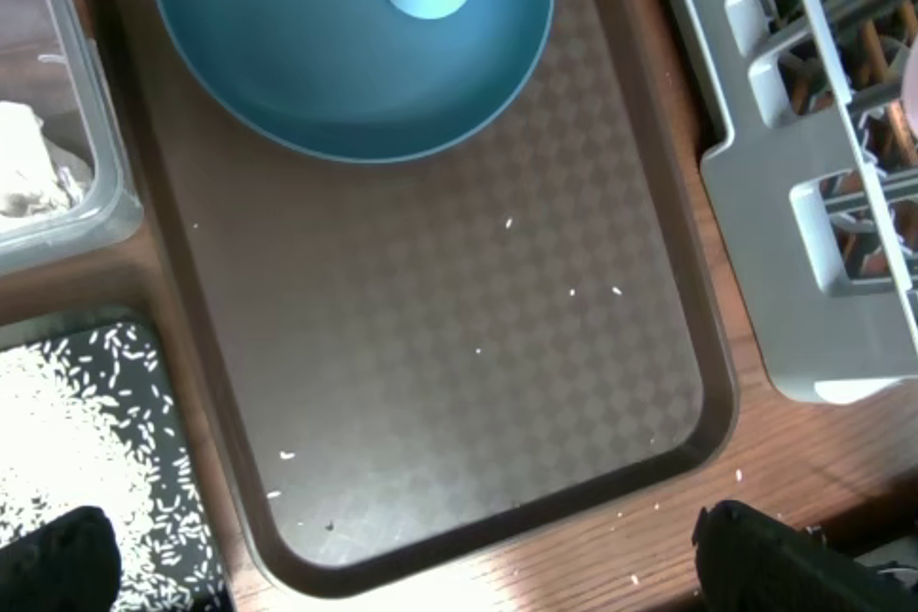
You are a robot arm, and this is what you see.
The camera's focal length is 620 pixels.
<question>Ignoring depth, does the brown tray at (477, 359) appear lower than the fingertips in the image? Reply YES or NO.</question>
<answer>NO.</answer>
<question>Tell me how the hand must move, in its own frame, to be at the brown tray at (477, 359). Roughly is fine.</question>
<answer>Right 4 cm, down 11 cm and forward 24 cm.</answer>
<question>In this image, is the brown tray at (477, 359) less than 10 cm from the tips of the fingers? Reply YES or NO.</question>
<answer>NO.</answer>
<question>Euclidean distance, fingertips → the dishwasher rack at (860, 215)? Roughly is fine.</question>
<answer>33 cm.</answer>
